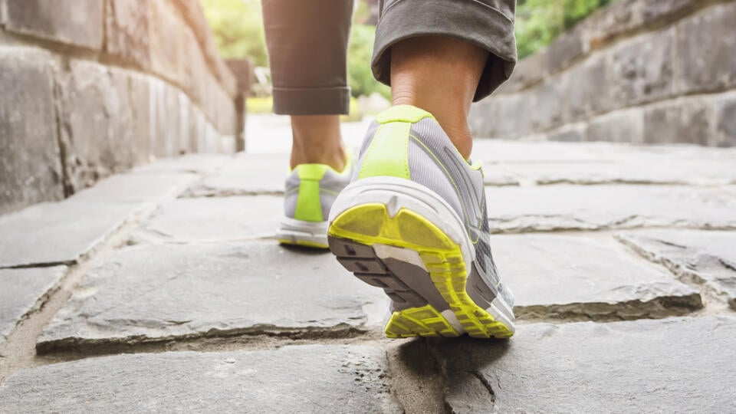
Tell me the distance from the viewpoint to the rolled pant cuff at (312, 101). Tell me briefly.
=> That's 105.0 cm.
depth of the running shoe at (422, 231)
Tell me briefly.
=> Looks like 63.0 cm.
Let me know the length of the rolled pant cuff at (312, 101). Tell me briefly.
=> About 9.2 cm.
